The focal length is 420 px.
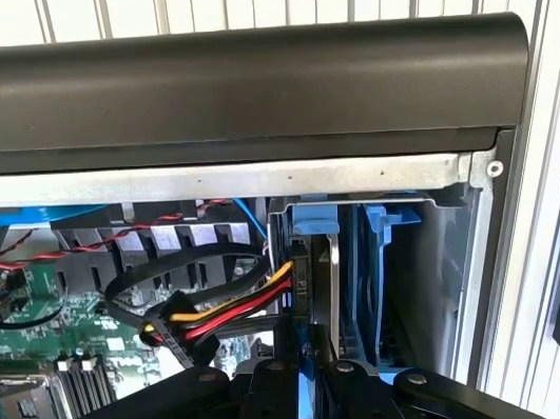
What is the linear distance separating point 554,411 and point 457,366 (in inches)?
12.47

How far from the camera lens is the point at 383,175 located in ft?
0.424

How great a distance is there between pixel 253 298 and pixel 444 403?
0.223 ft

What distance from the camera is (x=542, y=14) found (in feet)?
0.892

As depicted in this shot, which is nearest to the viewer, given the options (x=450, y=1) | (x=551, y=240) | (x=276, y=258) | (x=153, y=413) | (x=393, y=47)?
(x=153, y=413)

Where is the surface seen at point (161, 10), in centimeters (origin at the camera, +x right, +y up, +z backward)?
(-7.9, 13.3, -27.6)

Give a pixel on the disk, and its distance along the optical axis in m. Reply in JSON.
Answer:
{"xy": [330, 281], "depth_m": 0.164}

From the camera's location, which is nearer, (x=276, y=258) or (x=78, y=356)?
(x=276, y=258)

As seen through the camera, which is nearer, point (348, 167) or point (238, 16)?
point (348, 167)

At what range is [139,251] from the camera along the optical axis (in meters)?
0.225

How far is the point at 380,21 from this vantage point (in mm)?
124

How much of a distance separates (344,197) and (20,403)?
1.251 feet

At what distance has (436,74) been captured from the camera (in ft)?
0.387

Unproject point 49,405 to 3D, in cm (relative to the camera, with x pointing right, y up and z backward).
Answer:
(-21.0, -17.9, -36.3)

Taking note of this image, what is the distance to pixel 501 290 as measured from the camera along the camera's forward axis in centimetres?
34.0

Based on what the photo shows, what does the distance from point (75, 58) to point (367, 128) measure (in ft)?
0.294

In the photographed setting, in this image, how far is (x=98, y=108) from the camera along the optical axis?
0.406 ft

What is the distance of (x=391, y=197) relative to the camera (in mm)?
148
